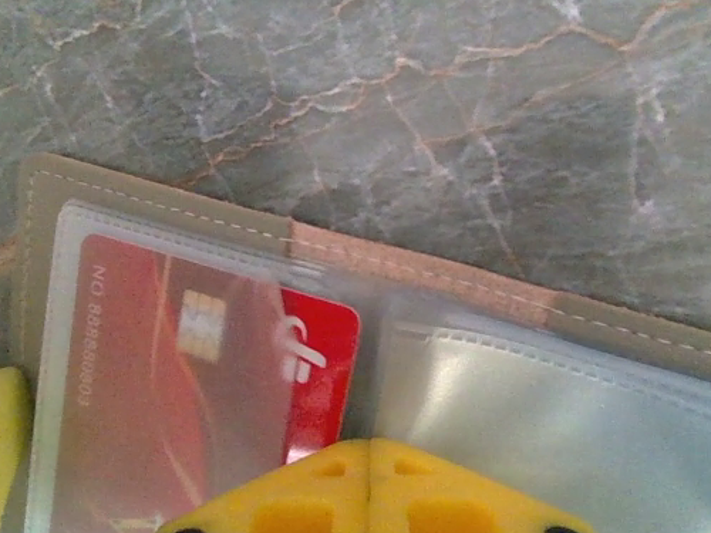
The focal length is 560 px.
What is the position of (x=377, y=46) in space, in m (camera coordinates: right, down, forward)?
(0.004, -0.035, 0.088)

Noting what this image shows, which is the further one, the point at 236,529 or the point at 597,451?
the point at 597,451

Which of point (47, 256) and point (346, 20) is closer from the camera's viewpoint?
point (346, 20)

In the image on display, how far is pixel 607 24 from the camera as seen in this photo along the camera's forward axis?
7.8cm

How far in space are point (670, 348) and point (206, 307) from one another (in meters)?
0.077

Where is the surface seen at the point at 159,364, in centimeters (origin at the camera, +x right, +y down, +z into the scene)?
(-3.7, 1.9, 10.7)

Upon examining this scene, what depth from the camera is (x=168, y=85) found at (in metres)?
0.100

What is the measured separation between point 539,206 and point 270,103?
48 millimetres

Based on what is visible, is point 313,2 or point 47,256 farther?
point 47,256

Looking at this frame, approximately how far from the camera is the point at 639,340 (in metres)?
0.082

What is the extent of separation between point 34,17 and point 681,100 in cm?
11.4

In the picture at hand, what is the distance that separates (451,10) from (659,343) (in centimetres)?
5.9

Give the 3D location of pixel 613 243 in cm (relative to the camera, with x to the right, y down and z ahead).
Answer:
(3.9, -0.3, 8.2)

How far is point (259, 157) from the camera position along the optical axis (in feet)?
0.319

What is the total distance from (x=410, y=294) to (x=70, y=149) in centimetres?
7.2

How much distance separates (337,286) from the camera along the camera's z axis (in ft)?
0.316

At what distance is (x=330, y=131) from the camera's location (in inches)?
3.65

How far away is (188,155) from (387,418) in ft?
0.193

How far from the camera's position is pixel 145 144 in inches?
4.08

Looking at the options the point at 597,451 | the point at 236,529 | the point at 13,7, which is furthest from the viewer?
the point at 13,7

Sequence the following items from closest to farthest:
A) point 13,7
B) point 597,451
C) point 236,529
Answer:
1. point 236,529
2. point 597,451
3. point 13,7

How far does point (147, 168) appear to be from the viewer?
0.104m

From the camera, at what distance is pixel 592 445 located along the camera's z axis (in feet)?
0.282
